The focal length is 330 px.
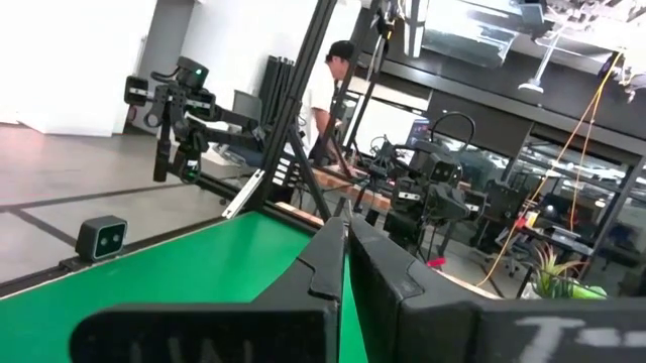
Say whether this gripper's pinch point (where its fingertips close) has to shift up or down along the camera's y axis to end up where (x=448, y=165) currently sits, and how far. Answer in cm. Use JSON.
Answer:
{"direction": "up", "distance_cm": 4.8}

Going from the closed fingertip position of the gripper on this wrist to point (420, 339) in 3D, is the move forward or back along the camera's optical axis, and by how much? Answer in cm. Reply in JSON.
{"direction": "back", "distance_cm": 5.5}

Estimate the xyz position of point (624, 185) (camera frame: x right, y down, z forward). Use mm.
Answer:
(3506, 36, 3787)

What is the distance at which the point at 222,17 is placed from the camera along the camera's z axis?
3864 millimetres

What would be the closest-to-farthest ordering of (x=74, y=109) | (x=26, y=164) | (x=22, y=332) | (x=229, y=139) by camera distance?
(x=22, y=332) → (x=229, y=139) → (x=26, y=164) → (x=74, y=109)

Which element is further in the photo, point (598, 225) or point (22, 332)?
point (598, 225)

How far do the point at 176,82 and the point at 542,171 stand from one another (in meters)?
4.405

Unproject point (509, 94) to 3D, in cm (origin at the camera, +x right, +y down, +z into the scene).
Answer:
(229.5, -106.9, 400.7)

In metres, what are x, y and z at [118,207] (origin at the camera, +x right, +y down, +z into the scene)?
(-1.398, 0.175, 2.278)

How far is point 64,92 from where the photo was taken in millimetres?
3154

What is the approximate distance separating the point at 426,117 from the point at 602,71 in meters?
1.918

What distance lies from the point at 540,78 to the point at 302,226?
4.321 meters

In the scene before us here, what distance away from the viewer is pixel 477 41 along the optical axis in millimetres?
3812

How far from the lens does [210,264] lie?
19.76 inches

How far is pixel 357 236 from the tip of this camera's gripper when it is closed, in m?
0.019

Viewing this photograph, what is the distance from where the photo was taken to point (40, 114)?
120.98 inches

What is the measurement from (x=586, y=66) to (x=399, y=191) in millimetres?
4397

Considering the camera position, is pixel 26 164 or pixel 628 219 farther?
pixel 628 219

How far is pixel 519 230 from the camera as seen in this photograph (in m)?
4.032

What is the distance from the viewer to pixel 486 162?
13.487ft

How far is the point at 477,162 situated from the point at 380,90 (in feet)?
5.061

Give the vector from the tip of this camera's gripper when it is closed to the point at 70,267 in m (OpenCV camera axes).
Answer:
(-0.301, 0.081, 0.271)

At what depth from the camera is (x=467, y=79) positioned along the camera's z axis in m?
4.098

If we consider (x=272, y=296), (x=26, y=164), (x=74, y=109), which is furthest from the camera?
(x=74, y=109)

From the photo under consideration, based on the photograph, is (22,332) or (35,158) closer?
(22,332)

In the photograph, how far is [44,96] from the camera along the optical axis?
3.049 m

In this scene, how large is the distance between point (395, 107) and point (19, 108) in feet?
12.711
